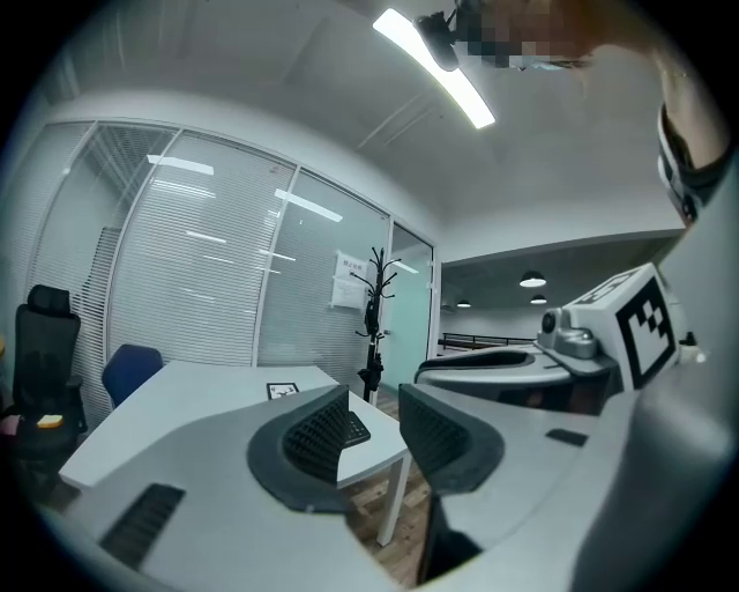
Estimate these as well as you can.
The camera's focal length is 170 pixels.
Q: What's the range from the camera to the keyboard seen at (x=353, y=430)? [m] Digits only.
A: 0.48
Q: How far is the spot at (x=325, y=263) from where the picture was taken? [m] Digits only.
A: 1.40
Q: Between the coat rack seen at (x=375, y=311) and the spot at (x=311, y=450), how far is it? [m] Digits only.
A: 1.26
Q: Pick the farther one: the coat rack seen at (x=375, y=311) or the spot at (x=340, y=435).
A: coat rack seen at (x=375, y=311)
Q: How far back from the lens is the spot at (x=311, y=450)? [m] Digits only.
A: 0.07
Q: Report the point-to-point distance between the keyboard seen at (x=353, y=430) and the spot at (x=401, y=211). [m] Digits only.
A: 2.21
